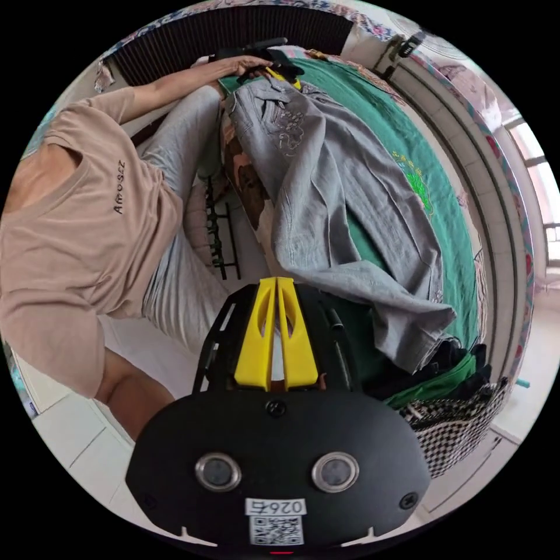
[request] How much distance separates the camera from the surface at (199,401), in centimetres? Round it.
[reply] Approx. 5 cm.
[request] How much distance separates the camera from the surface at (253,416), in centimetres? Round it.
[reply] Approx. 4 cm.
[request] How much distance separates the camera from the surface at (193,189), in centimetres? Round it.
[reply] Approx. 64 cm.
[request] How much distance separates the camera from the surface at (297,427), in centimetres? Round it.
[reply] Approx. 4 cm.
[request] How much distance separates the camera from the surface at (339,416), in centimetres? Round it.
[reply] Approx. 4 cm.
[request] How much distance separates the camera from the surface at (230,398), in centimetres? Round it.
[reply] Approx. 5 cm.
